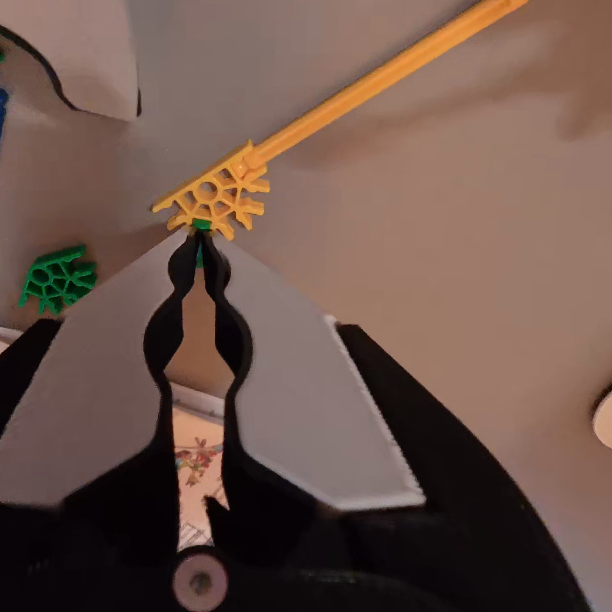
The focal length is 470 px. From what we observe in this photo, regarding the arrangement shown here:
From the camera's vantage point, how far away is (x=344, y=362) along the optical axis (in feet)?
0.30

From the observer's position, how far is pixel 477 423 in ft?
0.76

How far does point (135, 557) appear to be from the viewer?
7.78 inches

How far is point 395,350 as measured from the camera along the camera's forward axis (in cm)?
20.0

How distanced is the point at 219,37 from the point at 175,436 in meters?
0.16

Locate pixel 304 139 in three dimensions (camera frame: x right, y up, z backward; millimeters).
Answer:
(-2, 50, -142)

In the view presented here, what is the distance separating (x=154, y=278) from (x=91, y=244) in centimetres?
6.9

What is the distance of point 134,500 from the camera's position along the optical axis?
6.8 centimetres

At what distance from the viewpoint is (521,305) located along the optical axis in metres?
0.19

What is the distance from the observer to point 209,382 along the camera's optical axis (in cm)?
20.3

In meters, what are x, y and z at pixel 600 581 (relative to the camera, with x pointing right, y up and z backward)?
(0.163, -0.158, -0.329)

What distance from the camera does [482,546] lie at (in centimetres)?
6.7

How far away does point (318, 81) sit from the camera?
13.2 centimetres

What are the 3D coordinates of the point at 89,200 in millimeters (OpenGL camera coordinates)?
(-73, 35, -145)
